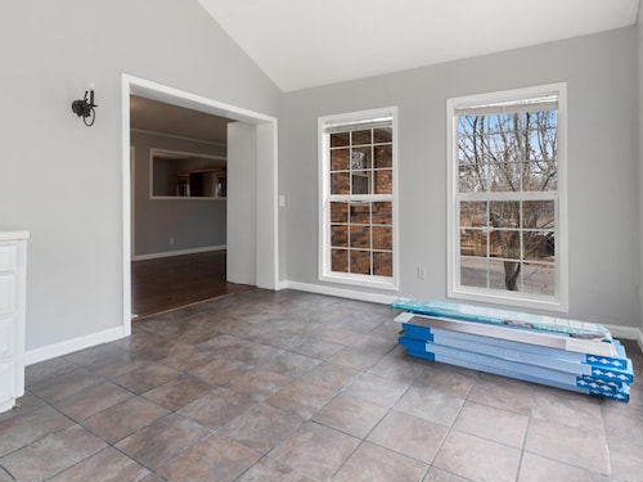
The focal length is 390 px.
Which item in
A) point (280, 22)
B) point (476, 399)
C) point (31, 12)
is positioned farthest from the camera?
point (280, 22)

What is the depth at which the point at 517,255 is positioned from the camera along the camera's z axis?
3545mm

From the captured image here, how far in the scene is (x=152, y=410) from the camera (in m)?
2.10

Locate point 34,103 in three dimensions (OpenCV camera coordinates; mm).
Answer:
(-1924, -926, 2642)

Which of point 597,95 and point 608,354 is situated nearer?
point 608,354

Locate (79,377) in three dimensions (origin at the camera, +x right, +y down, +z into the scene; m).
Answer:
(-1.51, 0.85, 2.51)

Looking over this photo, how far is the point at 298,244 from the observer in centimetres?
483

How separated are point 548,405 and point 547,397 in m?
0.10

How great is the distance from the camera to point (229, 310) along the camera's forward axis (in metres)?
3.99

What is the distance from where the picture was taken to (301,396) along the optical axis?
223 cm

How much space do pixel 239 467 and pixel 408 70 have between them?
3.68 m

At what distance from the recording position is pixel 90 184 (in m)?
2.98

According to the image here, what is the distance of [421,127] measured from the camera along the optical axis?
151 inches

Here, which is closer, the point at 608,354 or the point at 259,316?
the point at 608,354

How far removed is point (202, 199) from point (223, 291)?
177 inches

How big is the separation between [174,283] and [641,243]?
16.7ft

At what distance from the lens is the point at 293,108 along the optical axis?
15.5 ft

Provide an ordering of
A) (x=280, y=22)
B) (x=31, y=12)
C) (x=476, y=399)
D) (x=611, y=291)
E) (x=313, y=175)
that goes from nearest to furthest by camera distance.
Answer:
(x=476, y=399)
(x=31, y=12)
(x=611, y=291)
(x=280, y=22)
(x=313, y=175)

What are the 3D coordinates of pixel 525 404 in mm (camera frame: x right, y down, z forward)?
(1114, 888, 2133)

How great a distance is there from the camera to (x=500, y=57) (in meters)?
3.41

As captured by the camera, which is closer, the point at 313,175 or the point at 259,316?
the point at 259,316

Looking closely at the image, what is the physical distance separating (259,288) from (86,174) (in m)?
2.49

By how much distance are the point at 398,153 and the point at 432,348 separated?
2094 mm
